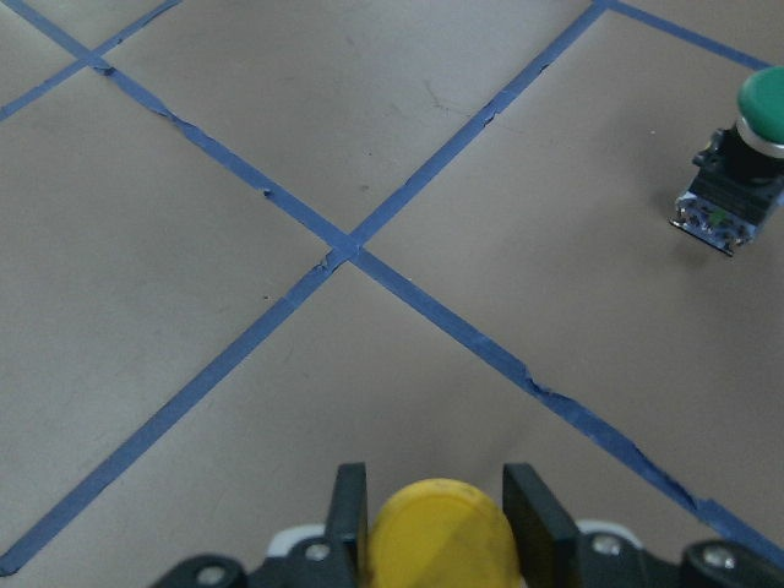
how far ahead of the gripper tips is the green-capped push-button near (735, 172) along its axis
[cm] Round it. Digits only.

9

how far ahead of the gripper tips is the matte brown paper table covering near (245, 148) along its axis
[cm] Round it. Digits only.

18

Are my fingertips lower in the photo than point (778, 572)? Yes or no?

no

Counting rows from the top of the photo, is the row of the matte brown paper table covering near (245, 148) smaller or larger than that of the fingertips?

smaller

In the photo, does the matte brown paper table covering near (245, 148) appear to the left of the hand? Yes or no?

yes

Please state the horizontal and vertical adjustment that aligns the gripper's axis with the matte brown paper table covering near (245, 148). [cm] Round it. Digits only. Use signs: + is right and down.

-10, -12

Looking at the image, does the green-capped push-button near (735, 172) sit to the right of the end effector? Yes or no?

yes

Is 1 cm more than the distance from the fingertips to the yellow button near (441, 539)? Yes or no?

no

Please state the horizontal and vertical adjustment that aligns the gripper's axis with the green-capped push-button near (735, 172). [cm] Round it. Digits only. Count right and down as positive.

13, -10

